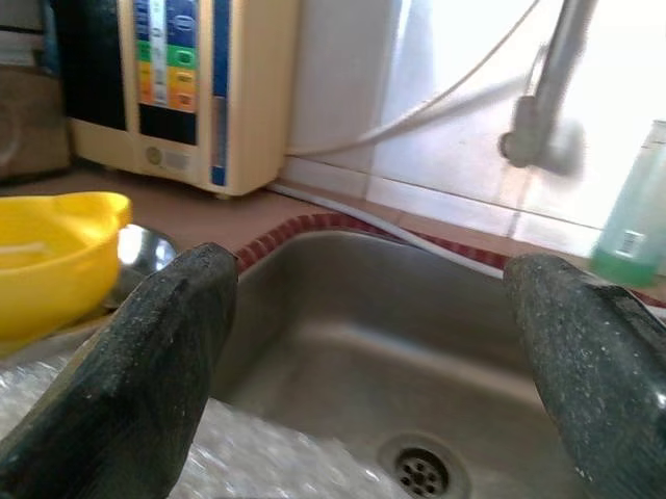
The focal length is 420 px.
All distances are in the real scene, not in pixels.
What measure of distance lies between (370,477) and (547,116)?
0.442 meters

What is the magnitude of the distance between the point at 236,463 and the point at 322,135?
1.516 feet

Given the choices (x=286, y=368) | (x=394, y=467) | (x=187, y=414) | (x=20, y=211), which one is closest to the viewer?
(x=187, y=414)

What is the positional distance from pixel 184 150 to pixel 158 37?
0.353ft

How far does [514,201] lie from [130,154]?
450 millimetres

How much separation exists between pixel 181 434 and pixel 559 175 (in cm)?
51.3

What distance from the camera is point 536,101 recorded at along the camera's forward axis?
16.47 inches

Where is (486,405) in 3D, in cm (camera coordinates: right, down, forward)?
(17.6, 18.3, 46.3)

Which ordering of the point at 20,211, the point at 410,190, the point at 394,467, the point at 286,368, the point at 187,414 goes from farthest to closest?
the point at 410,190, the point at 286,368, the point at 394,467, the point at 20,211, the point at 187,414

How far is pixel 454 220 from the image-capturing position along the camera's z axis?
533 millimetres

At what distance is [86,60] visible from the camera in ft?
1.420

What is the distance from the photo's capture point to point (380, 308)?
0.502 meters

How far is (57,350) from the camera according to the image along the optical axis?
19.6 cm

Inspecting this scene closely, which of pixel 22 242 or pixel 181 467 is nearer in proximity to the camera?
pixel 181 467

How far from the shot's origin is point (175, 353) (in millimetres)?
67

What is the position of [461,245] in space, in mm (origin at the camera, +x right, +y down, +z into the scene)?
(150, 2, 473)

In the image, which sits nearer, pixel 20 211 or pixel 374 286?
pixel 20 211

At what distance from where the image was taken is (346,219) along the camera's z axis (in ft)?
1.629

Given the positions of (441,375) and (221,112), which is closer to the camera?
(221,112)

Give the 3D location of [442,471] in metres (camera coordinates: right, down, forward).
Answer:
(0.108, 0.220, 0.396)

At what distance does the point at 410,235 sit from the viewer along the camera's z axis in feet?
1.532

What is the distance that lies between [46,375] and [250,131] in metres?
0.308

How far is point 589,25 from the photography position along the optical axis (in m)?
0.422
